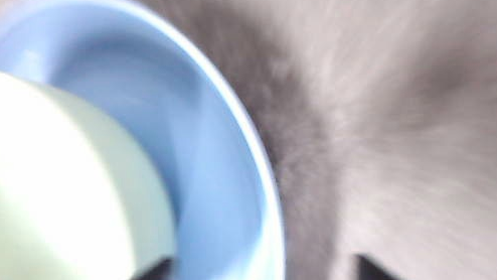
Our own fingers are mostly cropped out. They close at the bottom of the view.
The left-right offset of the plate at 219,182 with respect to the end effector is 1.8 cm left.
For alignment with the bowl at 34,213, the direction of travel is left.
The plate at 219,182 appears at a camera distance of 18.3 cm.
